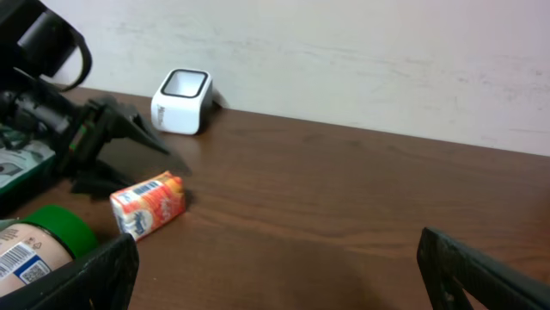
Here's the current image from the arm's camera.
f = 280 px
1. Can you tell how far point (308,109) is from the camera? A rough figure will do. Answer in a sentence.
Point (308,109) appears at a camera distance of 61 cm.
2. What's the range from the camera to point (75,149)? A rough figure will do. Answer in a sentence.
Point (75,149) has a depth from the camera of 30 cm.
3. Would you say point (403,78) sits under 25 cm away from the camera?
No.
